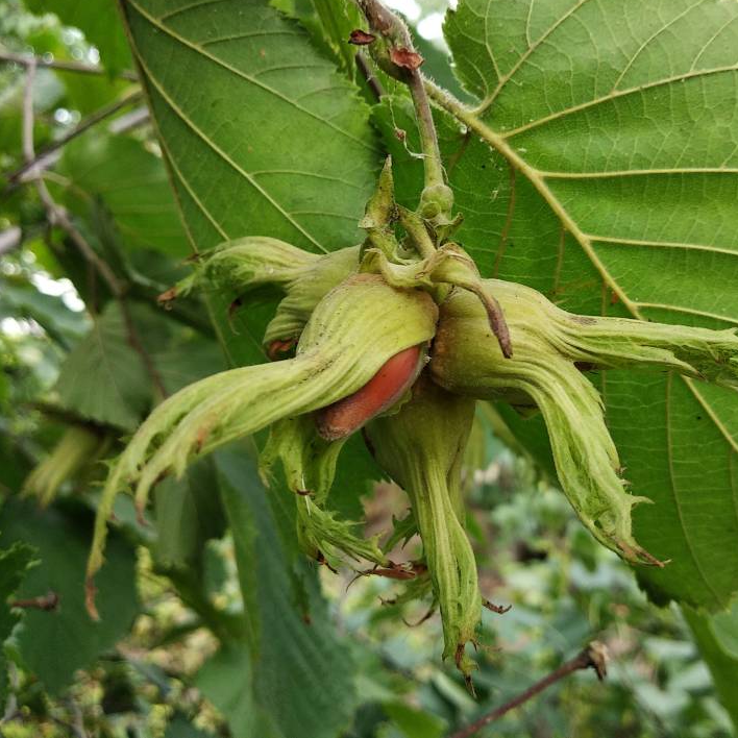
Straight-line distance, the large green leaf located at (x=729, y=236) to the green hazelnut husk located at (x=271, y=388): 83mm.
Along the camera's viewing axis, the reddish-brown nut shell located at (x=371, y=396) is 146mm out.
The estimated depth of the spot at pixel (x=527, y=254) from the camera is 190mm.
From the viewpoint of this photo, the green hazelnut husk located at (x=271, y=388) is 140mm away.
